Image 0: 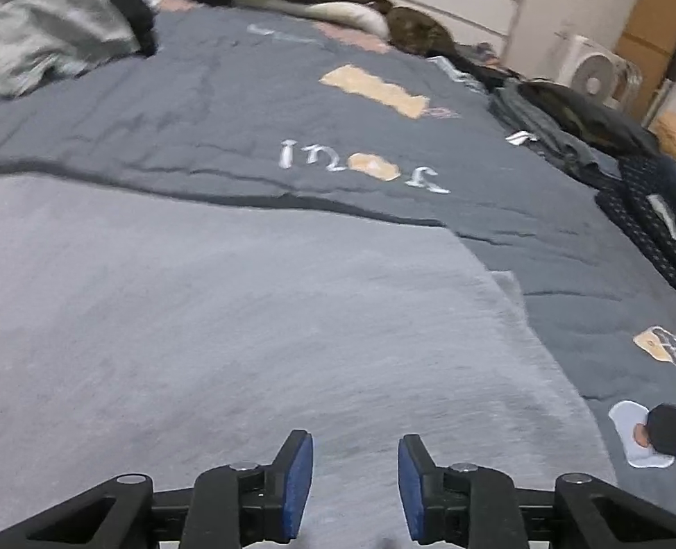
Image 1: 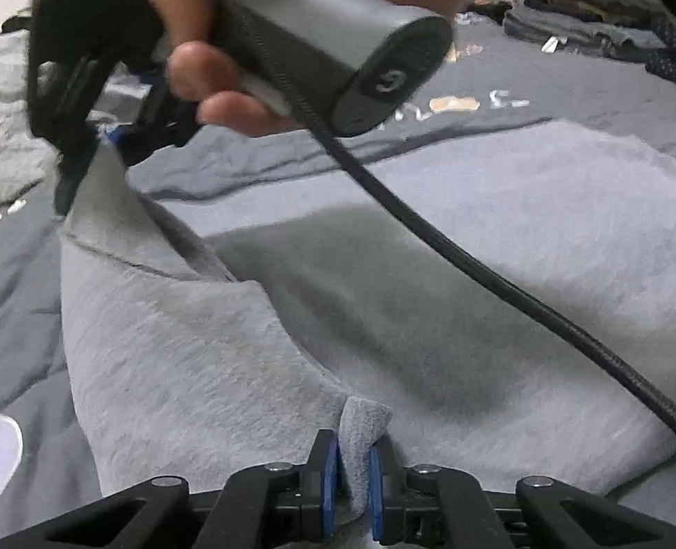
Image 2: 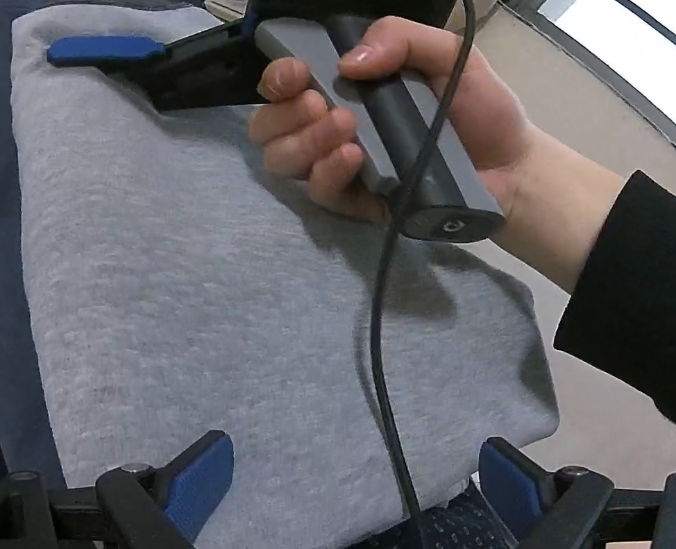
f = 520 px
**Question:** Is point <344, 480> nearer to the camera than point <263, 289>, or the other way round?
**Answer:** point <344, 480>

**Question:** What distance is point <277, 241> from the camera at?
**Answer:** 20.2 centimetres

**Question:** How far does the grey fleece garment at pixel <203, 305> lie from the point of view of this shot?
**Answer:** 16.5 centimetres

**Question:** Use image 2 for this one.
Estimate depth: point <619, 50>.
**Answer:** 108.2 centimetres

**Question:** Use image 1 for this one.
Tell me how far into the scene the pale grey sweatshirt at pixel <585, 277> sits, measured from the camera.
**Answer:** 22.0 centimetres

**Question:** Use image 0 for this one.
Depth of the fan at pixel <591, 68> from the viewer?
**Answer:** 170.4 centimetres

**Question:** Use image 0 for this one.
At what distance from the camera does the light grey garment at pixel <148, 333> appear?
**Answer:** 24.3 centimetres

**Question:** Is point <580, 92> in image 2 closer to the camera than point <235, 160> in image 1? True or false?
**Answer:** false

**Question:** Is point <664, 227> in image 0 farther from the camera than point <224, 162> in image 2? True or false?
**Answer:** true

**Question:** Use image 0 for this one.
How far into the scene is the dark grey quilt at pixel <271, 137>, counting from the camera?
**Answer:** 55.8 centimetres

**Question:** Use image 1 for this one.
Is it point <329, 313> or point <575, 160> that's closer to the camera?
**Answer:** point <329, 313>

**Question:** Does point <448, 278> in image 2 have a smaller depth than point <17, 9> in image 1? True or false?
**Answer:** true

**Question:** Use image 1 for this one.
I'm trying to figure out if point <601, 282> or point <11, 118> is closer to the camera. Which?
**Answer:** point <601, 282>

